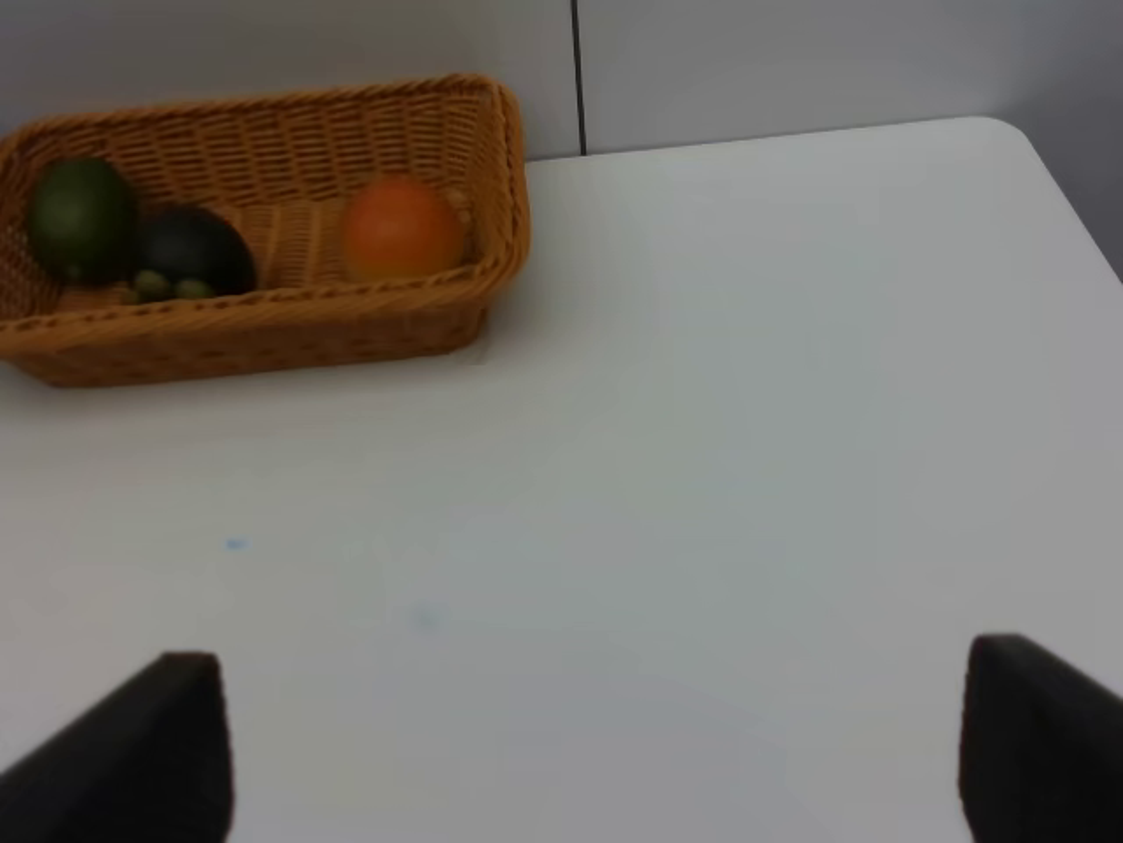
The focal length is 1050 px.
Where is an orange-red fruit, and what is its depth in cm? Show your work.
Location: (404, 232)
Edges: (343, 231), (460, 221)
Size in pixels = sqrt((460 - 343)**2 + (231 - 221)**2) = 117 px
Physical size ~ 6.2 cm
Distance from the camera = focal length * physical size / size in pixels = 1050 * 6.2 / 117 = 55.6 cm
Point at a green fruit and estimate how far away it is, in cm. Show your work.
Location: (83, 206)
Edges: (82, 158), (82, 281)
Size in pixels = 281 - 158 = 123 px
Physical size ~ 6.8 cm
Distance from the camera = focal length * physical size / size in pixels = 1050 * 6.8 / 123 = 58.0 cm
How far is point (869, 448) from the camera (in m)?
0.490
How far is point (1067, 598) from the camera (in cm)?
42.7
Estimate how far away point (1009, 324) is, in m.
0.541
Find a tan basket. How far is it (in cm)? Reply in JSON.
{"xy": [274, 162], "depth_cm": 62.9}
